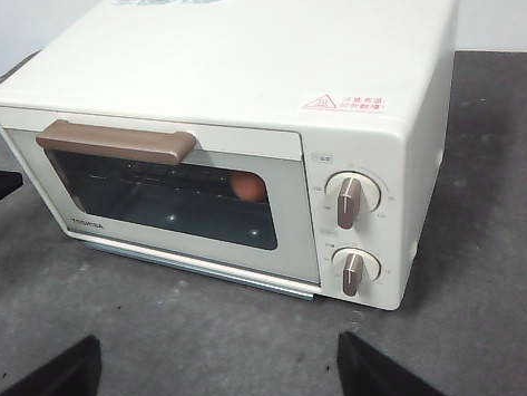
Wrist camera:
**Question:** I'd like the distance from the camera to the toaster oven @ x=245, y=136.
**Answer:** 34.2 cm

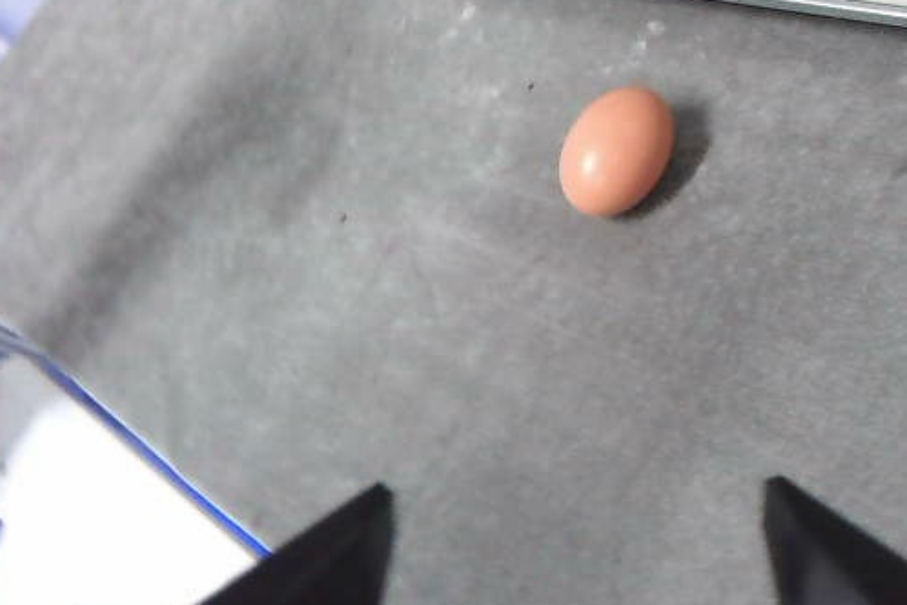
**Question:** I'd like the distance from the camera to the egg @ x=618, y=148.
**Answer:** 33.5 cm

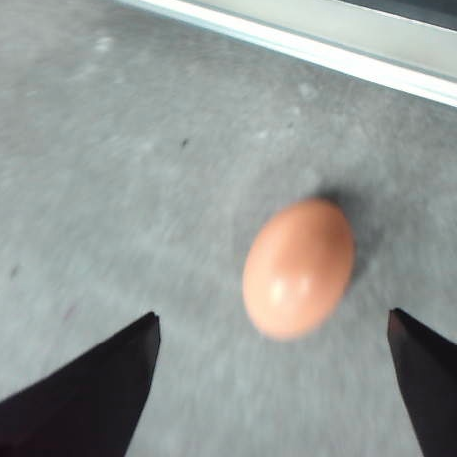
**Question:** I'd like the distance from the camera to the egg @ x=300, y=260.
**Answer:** 17.9 cm

